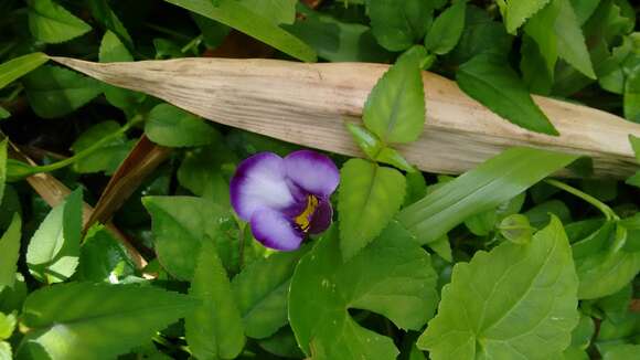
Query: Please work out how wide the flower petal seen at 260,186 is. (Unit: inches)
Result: Around 0.7 in.
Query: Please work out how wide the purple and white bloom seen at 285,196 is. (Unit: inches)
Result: Around 1.2 in.
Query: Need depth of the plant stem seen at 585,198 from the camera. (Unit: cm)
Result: Around 35.6 cm.
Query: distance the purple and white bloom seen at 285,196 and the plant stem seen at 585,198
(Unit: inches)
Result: Around 3.6 in.
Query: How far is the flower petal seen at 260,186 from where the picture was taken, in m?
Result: Around 0.334 m.
